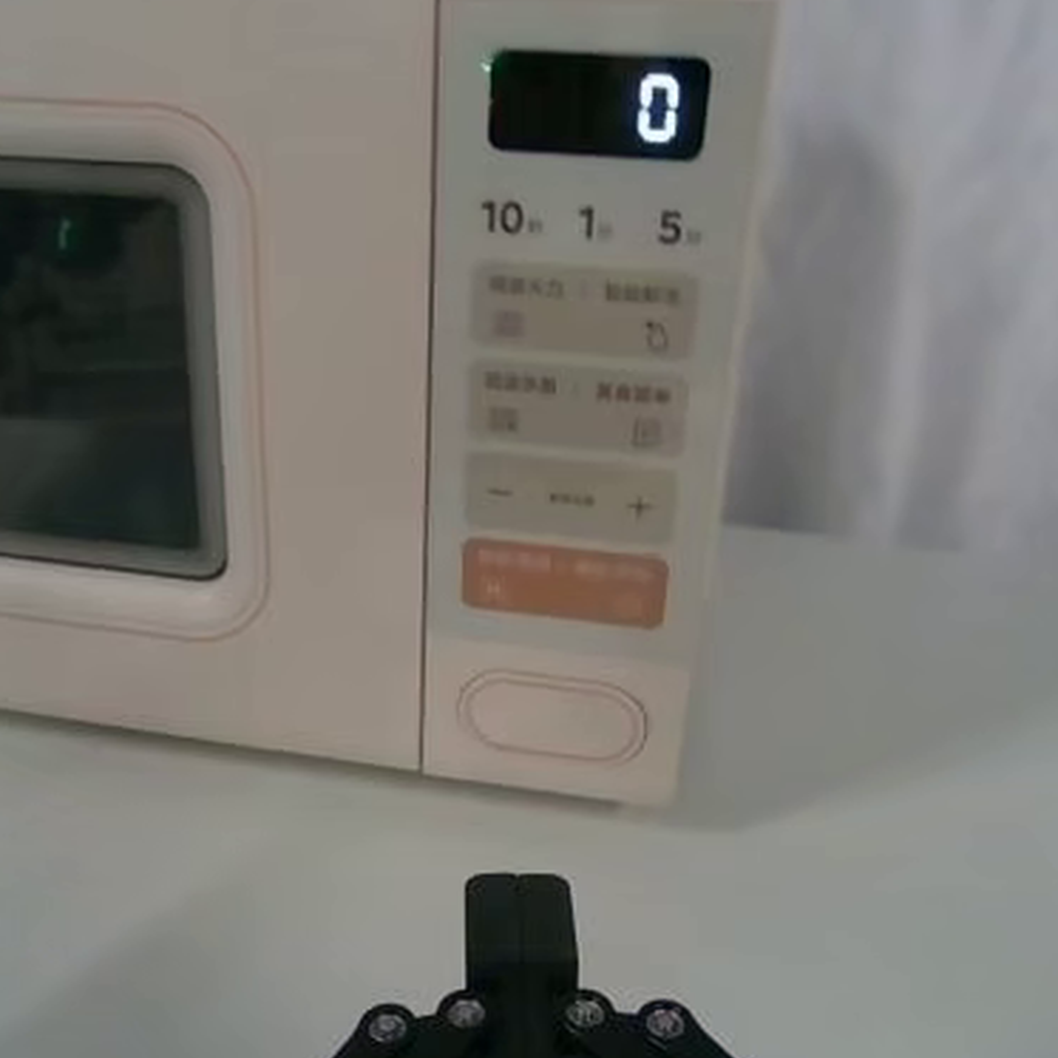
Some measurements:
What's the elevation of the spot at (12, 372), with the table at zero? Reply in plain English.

It's 134 mm up.

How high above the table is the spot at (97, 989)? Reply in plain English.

It's 0 mm up.

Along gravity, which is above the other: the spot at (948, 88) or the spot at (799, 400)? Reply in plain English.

It's the spot at (948, 88).

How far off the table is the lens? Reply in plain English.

It's 244 mm up.

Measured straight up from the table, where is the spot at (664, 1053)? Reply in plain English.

Its height is 144 mm.

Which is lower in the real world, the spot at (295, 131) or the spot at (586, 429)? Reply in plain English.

The spot at (586, 429) is lower.

